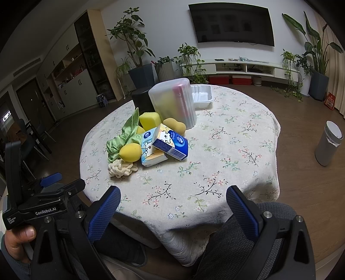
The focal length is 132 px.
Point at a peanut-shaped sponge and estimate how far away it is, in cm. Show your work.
Pixel: (174, 125)
Opposite edges: (166, 119), (185, 131)
Apparent size = √((185 - 166)² + (131 - 119)²) = 22 px
True size ≈ 5.4 cm
Distance from the camera = focal length × true size / apparent size = 132 × 5.4 / 22 = 32.4 cm
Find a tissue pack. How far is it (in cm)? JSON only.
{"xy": [150, 148], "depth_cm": 26.7}
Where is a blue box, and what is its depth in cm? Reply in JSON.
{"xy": [171, 141], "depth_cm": 25.1}
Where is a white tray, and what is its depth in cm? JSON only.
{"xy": [201, 94], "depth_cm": 51.3}
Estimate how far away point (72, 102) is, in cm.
264.2
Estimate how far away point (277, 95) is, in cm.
132.8
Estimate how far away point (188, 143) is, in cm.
30.6
